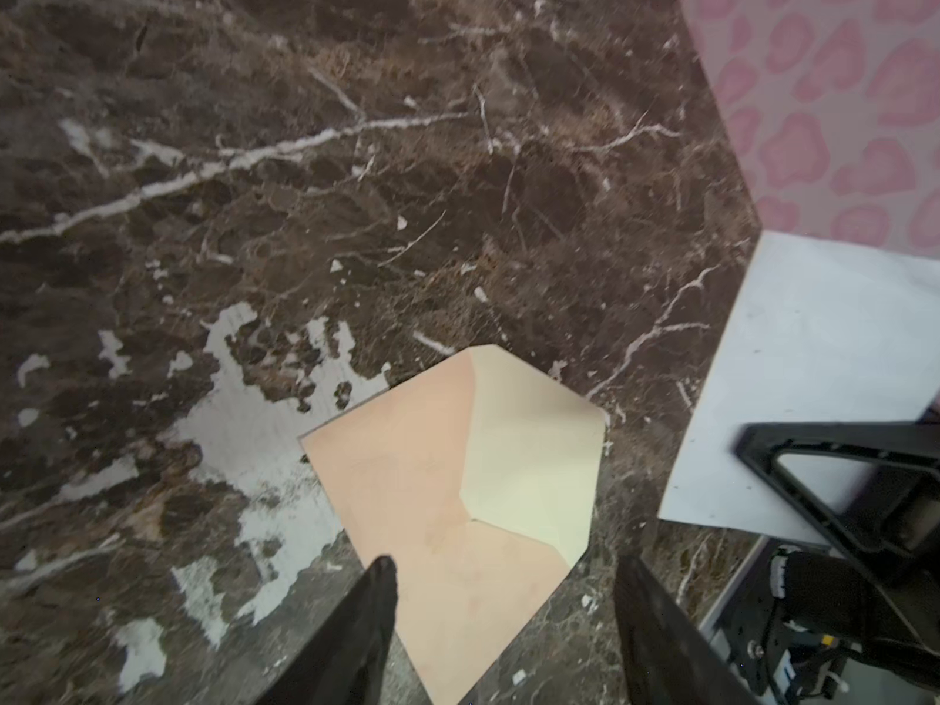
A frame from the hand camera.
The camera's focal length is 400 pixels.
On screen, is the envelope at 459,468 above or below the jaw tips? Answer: Above.
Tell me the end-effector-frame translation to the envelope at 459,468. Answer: 1.0 inches left, 3.3 inches down and 5.0 inches forward.
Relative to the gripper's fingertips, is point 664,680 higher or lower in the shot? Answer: Lower.
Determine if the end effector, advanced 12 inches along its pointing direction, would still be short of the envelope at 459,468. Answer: No.
